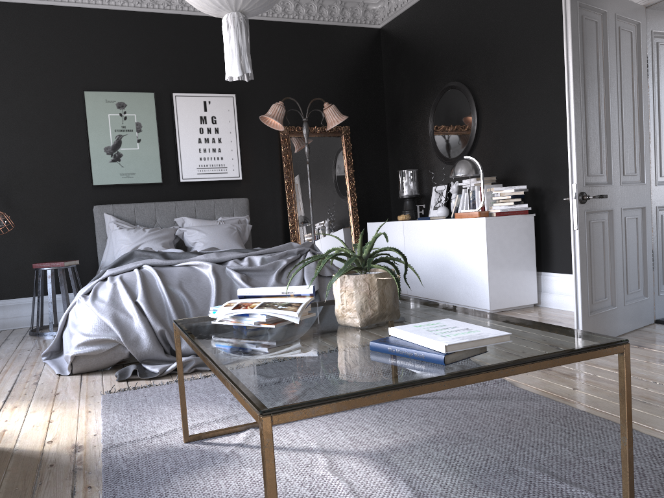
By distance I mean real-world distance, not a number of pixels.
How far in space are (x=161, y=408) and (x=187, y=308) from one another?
1.25 metres

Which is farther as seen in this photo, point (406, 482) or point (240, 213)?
point (240, 213)

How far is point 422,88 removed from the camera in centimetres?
708

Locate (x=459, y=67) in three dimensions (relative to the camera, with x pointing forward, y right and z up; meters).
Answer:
(6.36, 1.41, 2.13)

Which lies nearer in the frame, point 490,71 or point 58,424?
point 58,424

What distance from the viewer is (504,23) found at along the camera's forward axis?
5.63 metres

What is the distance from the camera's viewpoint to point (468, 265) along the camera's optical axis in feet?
17.8

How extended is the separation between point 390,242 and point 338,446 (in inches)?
179

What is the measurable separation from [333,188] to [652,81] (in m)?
4.09

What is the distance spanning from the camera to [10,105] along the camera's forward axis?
623 centimetres

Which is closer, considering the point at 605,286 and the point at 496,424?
the point at 496,424

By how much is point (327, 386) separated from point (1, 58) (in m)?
6.46

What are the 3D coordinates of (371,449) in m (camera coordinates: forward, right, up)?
(2.37, 0.16, -0.78)

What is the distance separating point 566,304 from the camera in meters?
5.16

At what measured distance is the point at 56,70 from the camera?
639cm

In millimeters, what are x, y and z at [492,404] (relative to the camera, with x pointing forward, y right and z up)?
(2822, 788, -706)

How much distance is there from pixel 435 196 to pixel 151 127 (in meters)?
3.46

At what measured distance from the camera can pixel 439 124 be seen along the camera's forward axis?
22.1ft

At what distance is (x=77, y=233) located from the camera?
6.54m

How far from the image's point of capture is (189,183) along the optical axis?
6999mm

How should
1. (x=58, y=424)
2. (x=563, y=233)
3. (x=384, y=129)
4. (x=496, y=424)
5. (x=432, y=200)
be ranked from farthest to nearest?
(x=384, y=129) → (x=432, y=200) → (x=563, y=233) → (x=58, y=424) → (x=496, y=424)

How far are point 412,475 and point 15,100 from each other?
612cm

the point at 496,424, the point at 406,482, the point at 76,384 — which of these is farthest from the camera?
the point at 76,384
